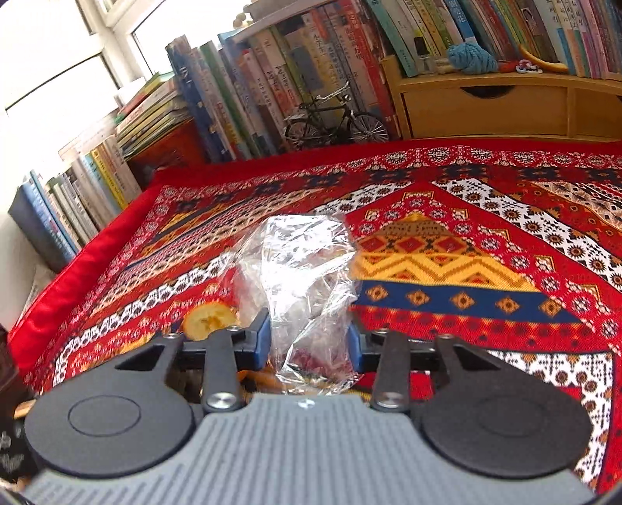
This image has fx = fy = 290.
Input: Give me the depth of the surface at (x=181, y=207). (in centimeters) No need to be exact. Leave out the unit.
Output: 51
Input: What distance separates the surface at (x=549, y=190) from the camera? (in centimeters) No need to be exact. Leave out the unit.
Output: 21
Input: Work out which of the surface at (x=166, y=110) and the surface at (x=173, y=35) is closer to the camera.
Output: surface at (x=166, y=110)
Input: Pick the farther one: the surface at (x=228, y=150) or the surface at (x=291, y=52).
Output: surface at (x=228, y=150)
Input: depth from camera for the surface at (x=248, y=144)
(in centimeters) No need to be exact. Leave out the unit.
Output: 51
Input: Length of the straight line joining the surface at (x=181, y=207) and the surface at (x=291, y=52)? (in centimeters) No need to be exact. Leave out the unit.
Output: 34
